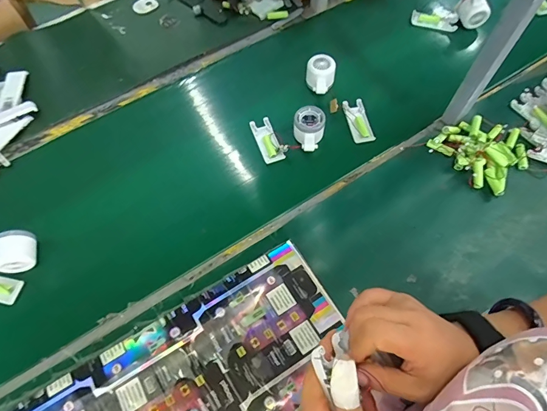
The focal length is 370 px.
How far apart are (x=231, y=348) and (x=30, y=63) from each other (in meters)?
0.783

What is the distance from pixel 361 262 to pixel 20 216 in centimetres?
69.1

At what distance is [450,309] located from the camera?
561 millimetres

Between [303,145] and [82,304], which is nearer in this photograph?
[303,145]

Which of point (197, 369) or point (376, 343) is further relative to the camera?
point (197, 369)

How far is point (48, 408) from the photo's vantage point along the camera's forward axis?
515 mm

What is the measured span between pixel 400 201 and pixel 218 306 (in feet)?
1.199

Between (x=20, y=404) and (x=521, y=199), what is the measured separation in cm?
85.8

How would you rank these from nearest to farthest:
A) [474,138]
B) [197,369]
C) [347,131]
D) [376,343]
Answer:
[376,343] < [197,369] < [474,138] < [347,131]

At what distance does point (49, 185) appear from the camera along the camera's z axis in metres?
0.770

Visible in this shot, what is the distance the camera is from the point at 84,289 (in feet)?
2.640

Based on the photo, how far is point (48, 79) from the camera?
2.669 ft

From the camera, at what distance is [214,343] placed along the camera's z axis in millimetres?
558

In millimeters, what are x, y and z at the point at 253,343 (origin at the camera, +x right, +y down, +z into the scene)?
(-31, 209, 556)

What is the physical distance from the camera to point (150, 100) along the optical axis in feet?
2.619

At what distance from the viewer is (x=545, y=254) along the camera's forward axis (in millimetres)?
604

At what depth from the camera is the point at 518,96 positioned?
73.7 cm

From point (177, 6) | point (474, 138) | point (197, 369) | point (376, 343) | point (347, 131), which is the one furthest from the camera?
point (177, 6)

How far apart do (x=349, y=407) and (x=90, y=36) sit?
957 mm

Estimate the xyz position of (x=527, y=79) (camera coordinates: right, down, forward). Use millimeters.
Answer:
(537, -266, 773)

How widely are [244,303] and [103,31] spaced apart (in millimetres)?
749

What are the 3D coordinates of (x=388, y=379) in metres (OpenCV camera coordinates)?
(0.096, 0.144, 0.303)

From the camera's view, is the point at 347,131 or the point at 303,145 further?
the point at 347,131
